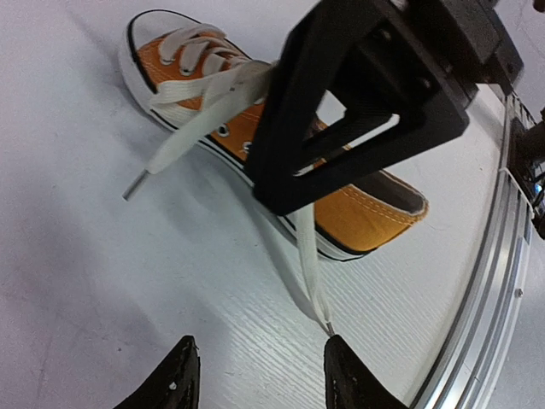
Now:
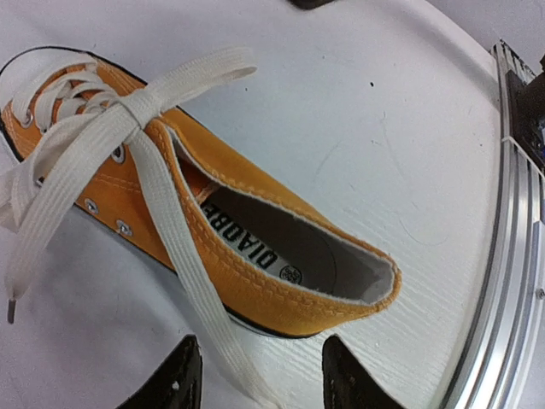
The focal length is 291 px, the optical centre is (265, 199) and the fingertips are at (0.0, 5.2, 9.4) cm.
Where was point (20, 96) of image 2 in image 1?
[171, 40]
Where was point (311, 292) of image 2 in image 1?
[378, 201]
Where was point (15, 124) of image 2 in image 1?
[155, 60]
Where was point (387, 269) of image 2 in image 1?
[420, 200]
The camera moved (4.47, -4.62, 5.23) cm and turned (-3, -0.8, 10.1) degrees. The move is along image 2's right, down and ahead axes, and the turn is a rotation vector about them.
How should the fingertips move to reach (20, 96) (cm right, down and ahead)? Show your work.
Same point in image 1: (171, 40)
Lens distortion: too large to triangulate
Depth: about 10.1 cm
Right of the camera: about -11.9 cm
Down from the camera: about -5.0 cm
From the fingertips = (right, down, depth) - fingertips = (-11.9, -5.0, 10.1) - (0.0, 5.2, 9.4) = (-11.9, -10.2, 0.7) cm
Would closing now pinch that exact spot? no
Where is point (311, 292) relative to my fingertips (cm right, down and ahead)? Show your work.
Same point in image 1: (378, 201)
Lens distortion: small
Corrected for the turn = (378, 201) rotated by (3, 0.8, -10.1) degrees = (380, 165)
Shift in y = 165 - 292 = -127 px
Pixels from centre = 165 - 199 = -34 px
Depth = (focal length * move down - pixels from centre * move ahead) / shift = (291 * (-4.62) - (-34) * 5.23) / (-127) = (-1344.42 - (-177.82)) / (-127) = -1166.6 / (-127) = 9.2 cm
Right of the camera = (x - centre x) * depth / focal length = (311 - 265) * 9.2 / 291 = 1.5 cm
Down from the camera = (y - centre y) * depth / focal length = (292 - 199) * 9.2 / 291 = 2.9 cm
From the fingertips = (right, down, depth) - fingertips = (1.5, 2.9, 9.2) - (0.0, 5.2, 9.4) = (1.5, -2.3, -0.2) cm
Would closing now pinch that exact spot? no
